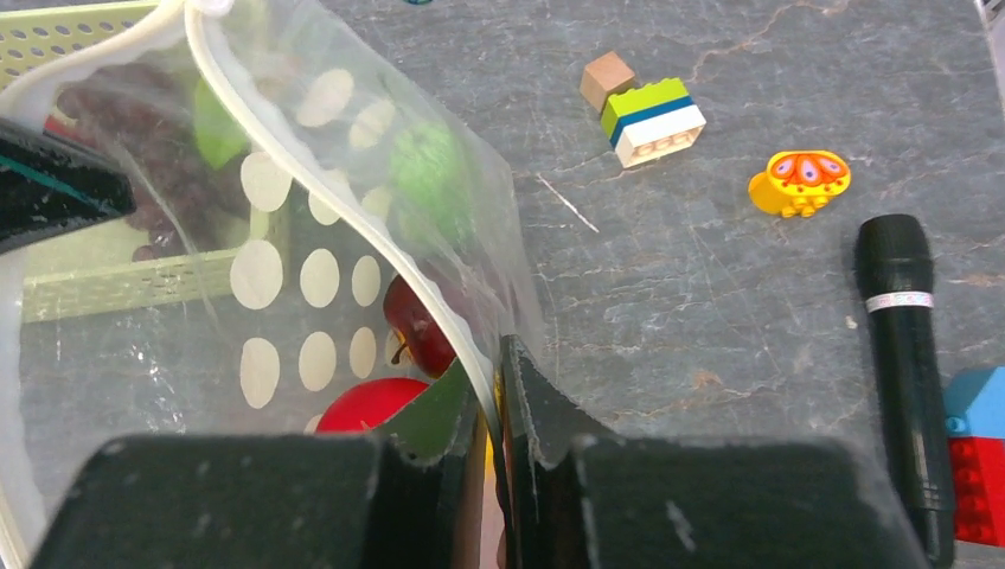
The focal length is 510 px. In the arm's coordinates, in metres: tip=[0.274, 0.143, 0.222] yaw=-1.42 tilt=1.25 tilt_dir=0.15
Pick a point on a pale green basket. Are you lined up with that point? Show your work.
Pale green basket: at (43, 34)
Where the gripper would land if lowered straight down: (494, 423)
Gap right in the picture ≈ -0.325 m
Gap up in the picture ≈ 0.260 m
Picture right, in the arm's axes = (cos(yaw), sin(yaw)) = (cos(-1.42), sin(-1.42)) = (0.150, -0.989)
Picture up, in the arm's axes = (-sin(yaw), cos(yaw)) = (0.989, 0.150)
Move = gap right × picture right + gap up × picture up = -0.325 × (0.150, -0.989) + 0.260 × (0.989, 0.150) = (0.208, 0.360) m
Target = tip + move = (0.274, 0.143) + (0.208, 0.360) = (0.482, 0.503) m
Length of the move = √(0.208² + 0.360²) = 0.416 m
Lined up (within 0.02 m)? 0.416 ≥ 0.02, so no
